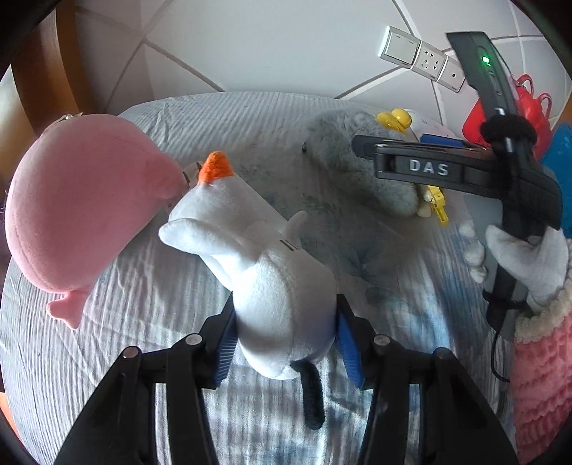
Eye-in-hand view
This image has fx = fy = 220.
- how much farther point <130, 230> is than point <331, 295>: 2.9 centimeters
- farthest of point <333, 368> and point <281, 154>: Point <281, 154>
- farther from viewpoint point <192, 298> vs point <148, 383>: Point <192, 298>
